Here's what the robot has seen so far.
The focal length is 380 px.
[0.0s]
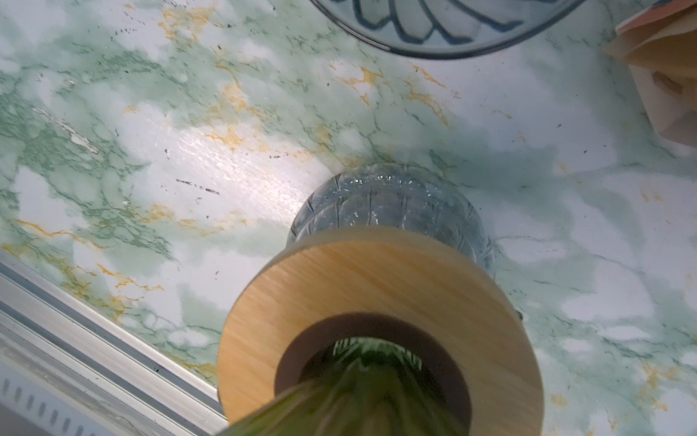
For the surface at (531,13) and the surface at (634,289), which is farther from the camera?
The surface at (634,289)
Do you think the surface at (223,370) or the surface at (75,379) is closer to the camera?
The surface at (223,370)
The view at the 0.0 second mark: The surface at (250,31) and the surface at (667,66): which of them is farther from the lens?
The surface at (250,31)
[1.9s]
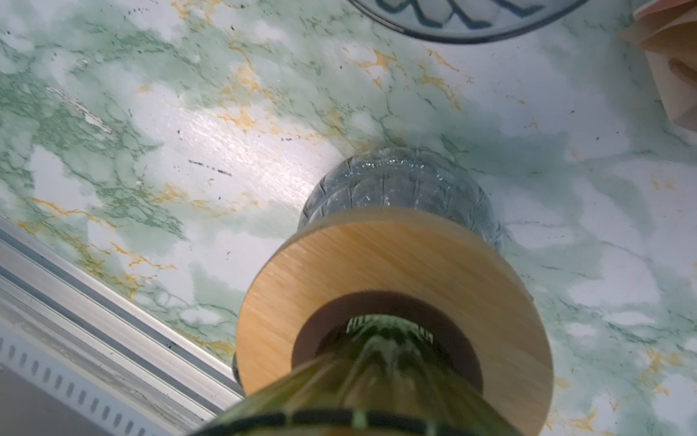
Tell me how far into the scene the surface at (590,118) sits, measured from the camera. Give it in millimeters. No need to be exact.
About 176 mm
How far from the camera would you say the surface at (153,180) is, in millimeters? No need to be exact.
About 243 mm
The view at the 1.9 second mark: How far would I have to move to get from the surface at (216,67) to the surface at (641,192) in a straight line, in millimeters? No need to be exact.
About 231 mm
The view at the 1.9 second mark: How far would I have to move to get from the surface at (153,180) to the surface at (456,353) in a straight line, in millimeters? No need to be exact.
About 212 mm
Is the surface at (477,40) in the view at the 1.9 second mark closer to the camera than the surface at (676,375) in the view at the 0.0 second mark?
Yes
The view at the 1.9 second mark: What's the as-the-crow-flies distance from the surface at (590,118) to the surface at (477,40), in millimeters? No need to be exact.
About 108 mm
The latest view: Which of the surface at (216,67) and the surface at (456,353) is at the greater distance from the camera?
The surface at (216,67)
